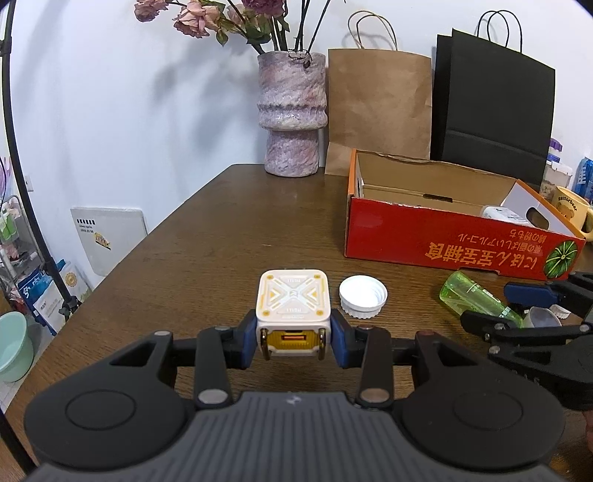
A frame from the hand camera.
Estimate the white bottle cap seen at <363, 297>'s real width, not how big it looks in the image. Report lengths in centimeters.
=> 4.1 centimeters.
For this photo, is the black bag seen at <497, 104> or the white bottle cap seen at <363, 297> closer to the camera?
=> The white bottle cap.
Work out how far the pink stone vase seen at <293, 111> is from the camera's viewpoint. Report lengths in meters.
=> 0.445 meters.
